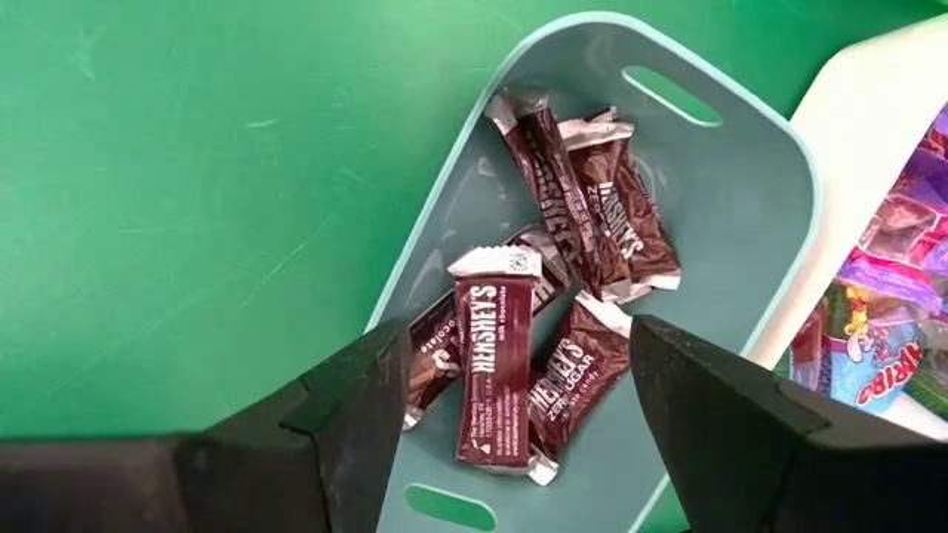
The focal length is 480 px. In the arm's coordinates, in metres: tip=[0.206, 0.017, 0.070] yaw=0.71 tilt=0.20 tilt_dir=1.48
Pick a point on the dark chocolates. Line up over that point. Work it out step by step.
Dark chocolates: at (496, 356)
Where the gripper would land: (481, 288)
Error right in the picture ≈ 0.005 m
Error up in the picture ≈ -0.022 m
Picture right, in the arm's axes = (cos(yaw), sin(yaw)) = (cos(0.71), sin(0.71)) = (0.758, 0.652)
Picture up, in the arm's axes = (-sin(yaw), cos(yaw)) = (-0.652, 0.758)
Move = error right × picture right + error up × picture up = 0.005 × (0.758, 0.652) + (-0.022) × (-0.652, 0.758) = (0.018, -0.013) m
Target = tip + move = (0.206, 0.017) + (0.018, -0.013) = (0.224, 0.004) m
Distance to move = √(0.018² + (-0.013)²) = 0.022 m
Lined up before the move (within 0.02 m)? 0.022 ≥ 0.02, so no
